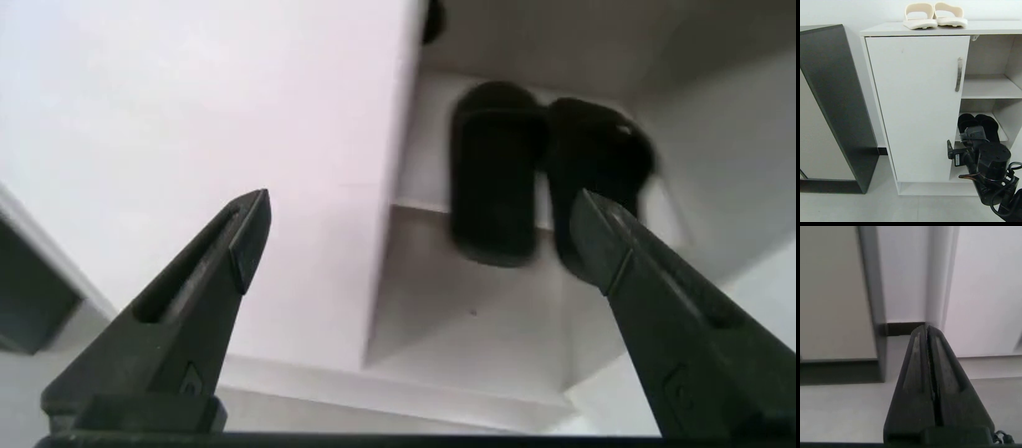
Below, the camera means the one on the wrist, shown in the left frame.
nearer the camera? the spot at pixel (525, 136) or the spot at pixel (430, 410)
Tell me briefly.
Closer: the spot at pixel (525, 136)
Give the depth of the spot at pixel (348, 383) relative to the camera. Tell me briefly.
I'd say 18.8 inches.
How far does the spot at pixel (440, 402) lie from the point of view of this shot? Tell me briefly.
About 18.4 inches.
